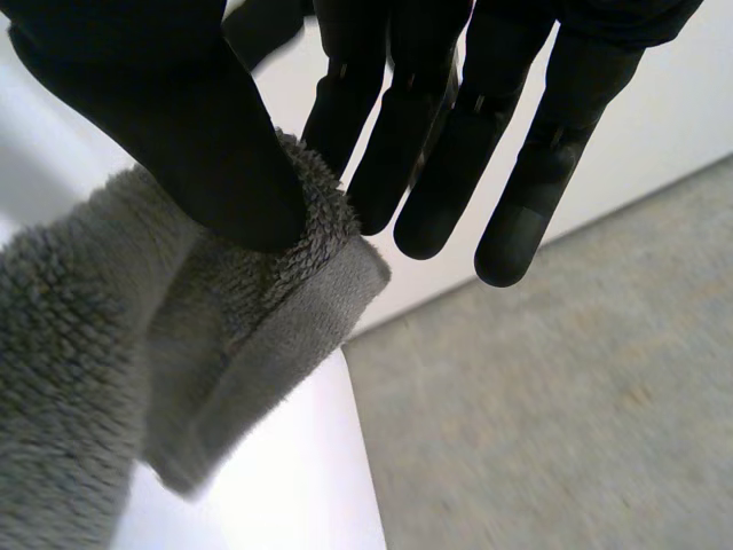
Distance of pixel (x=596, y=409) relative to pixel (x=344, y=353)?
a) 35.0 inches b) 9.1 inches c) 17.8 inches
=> c
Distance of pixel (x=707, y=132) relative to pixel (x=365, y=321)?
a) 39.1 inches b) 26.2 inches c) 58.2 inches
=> b
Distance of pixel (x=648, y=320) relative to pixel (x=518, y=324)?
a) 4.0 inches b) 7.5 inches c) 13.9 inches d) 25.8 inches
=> b
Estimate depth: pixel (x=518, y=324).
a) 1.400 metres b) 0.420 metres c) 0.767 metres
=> c
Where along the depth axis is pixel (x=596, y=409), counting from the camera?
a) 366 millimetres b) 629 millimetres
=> b
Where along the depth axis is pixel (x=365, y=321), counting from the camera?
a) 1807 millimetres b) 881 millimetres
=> b
